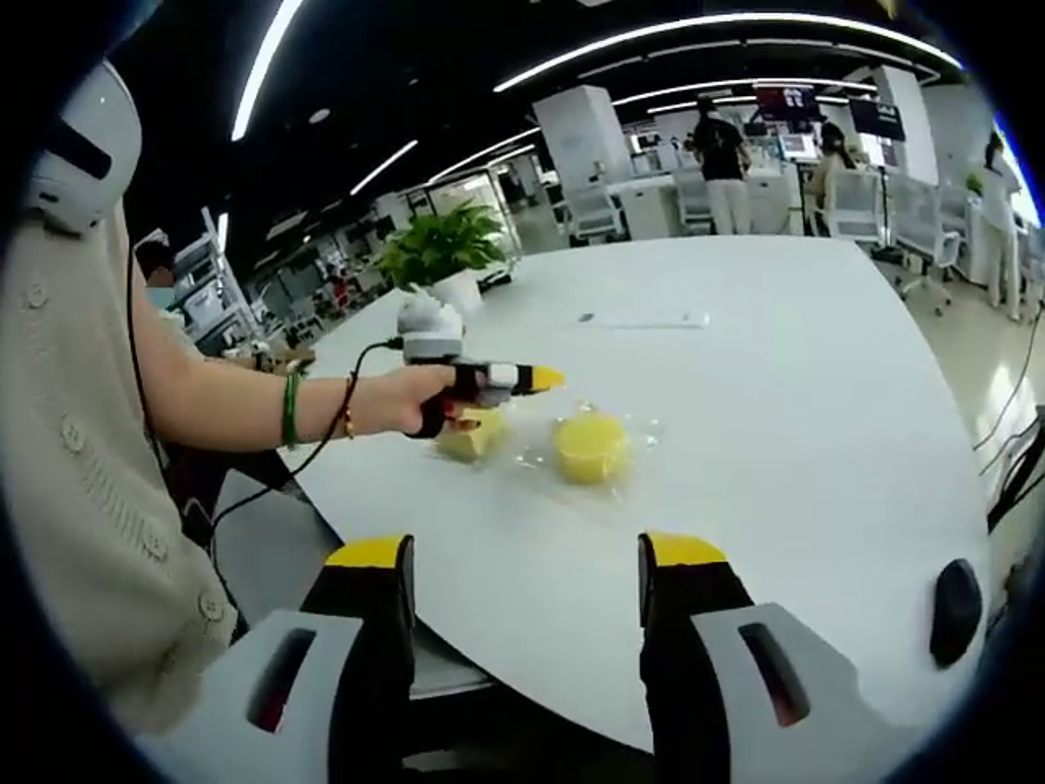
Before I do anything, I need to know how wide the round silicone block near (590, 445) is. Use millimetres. Just about 81 millimetres.
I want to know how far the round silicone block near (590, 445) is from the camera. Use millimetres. 356 millimetres or so.
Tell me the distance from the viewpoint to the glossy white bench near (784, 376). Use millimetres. Looks like 366 millimetres.
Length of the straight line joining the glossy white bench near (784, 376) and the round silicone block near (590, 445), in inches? 11.3 inches
